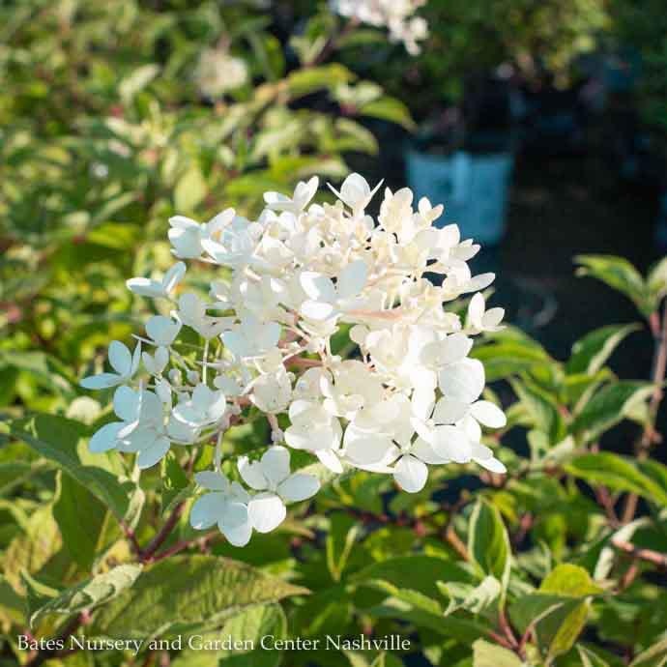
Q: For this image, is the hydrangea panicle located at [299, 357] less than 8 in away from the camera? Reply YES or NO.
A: NO
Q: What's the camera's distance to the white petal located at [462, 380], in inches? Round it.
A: roughly 18 in
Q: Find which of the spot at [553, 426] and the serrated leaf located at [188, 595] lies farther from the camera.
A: the spot at [553, 426]
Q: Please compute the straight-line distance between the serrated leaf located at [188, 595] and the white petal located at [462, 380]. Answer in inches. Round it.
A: roughly 6 in
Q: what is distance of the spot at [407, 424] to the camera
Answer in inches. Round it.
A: roughly 18 in
